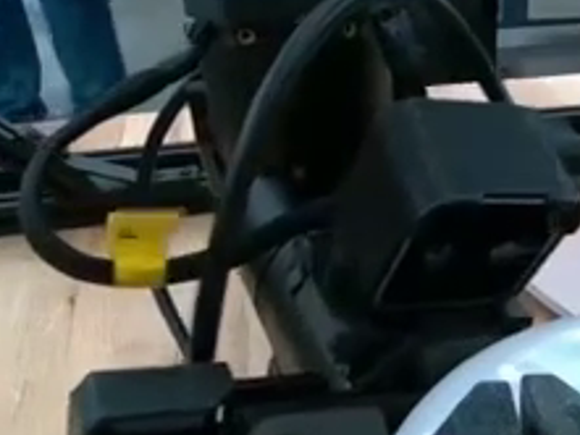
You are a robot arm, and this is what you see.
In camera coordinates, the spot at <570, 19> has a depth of 2.69 metres.
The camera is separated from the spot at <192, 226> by 0.54 metres.
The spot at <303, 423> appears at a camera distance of 0.18 metres.
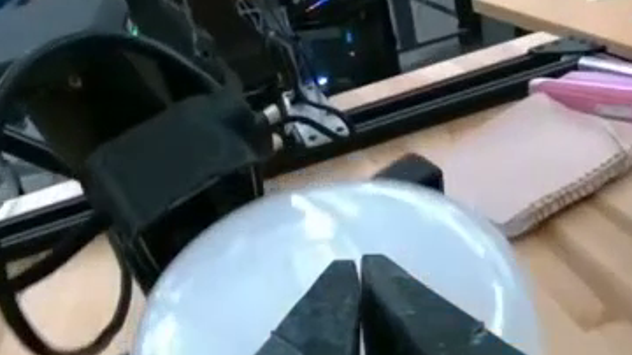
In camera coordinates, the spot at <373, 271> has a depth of 0.10 metres.
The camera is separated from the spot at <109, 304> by 0.47 metres.
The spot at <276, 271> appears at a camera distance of 0.14 metres.
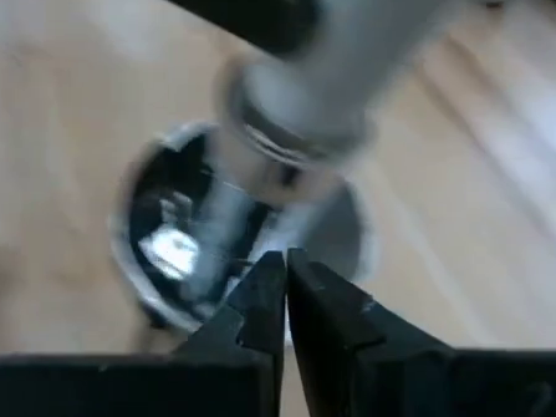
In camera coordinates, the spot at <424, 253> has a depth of 0.19 metres.
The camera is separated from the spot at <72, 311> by 0.14 metres.
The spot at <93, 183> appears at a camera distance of 0.17 metres.
